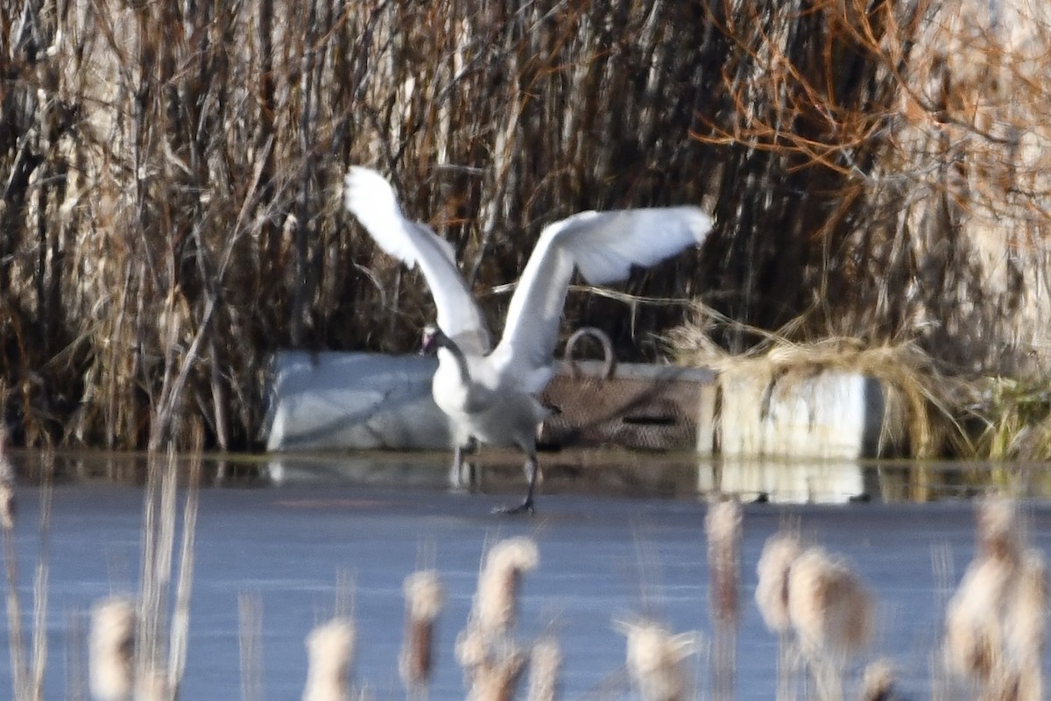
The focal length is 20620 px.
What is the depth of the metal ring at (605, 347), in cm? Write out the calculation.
Endpoints: (580, 327), (580, 378)
Physical span ~ 21.6 cm
Span in pixels = 378 - 327 = 51 px
Distance = focal length * physical span / span in pixels = 20620 * 21.6 / 51 = 8733.2 cm
